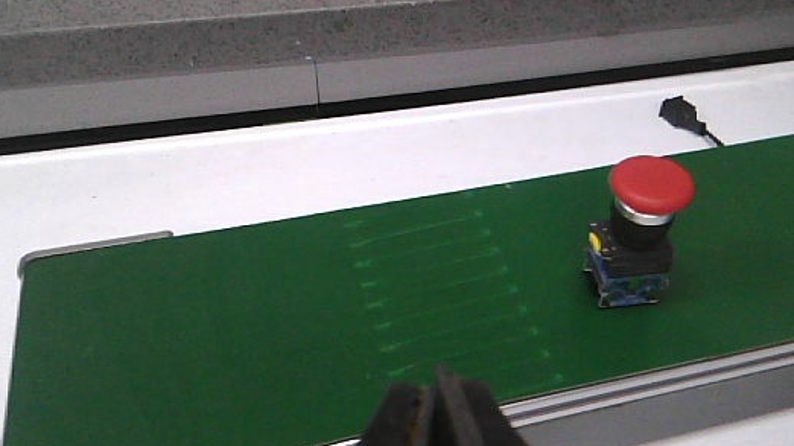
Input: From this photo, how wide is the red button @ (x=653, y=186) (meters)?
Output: 0.037 meters.
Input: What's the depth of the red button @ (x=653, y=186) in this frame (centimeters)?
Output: 34.0 centimeters.
